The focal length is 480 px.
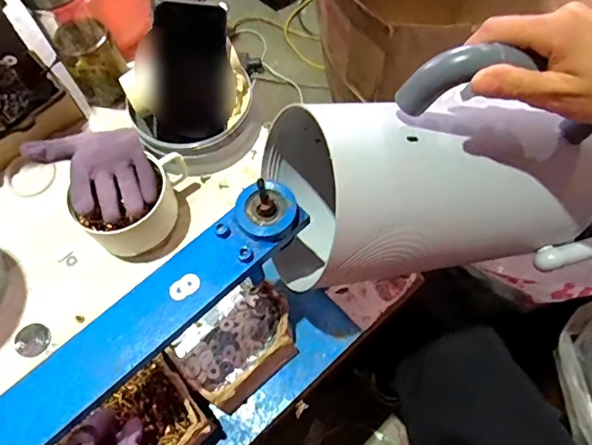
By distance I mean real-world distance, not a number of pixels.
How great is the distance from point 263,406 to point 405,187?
0.269 meters

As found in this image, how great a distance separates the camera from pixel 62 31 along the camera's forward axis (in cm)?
58.1

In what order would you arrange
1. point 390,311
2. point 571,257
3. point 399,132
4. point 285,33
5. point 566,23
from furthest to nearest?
point 285,33 > point 390,311 > point 571,257 > point 399,132 > point 566,23

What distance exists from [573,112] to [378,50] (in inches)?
25.69

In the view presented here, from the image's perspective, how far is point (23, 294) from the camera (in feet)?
1.823

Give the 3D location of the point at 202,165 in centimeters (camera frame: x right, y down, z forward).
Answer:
(-11.7, -7.1, 60.4)

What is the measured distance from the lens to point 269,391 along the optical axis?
0.487m

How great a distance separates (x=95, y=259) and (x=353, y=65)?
26.95 inches

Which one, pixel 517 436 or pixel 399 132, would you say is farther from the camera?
pixel 517 436

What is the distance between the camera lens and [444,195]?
1.212 feet

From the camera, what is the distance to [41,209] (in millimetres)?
601

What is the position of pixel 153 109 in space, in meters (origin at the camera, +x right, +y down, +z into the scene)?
(-0.174, -0.138, 0.586)

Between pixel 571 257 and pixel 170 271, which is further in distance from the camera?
pixel 571 257

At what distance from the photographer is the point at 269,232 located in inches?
14.88

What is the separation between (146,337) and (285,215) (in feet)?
0.452

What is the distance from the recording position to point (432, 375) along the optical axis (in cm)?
60.6

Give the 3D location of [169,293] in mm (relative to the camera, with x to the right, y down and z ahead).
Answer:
(-96, 54, 367)

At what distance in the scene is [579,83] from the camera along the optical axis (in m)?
0.308

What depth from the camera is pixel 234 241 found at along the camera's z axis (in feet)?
1.255

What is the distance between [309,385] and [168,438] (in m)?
0.142

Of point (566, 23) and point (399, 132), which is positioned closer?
point (566, 23)

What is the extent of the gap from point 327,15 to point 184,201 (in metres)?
0.647

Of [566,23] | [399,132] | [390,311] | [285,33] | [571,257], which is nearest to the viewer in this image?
[566,23]
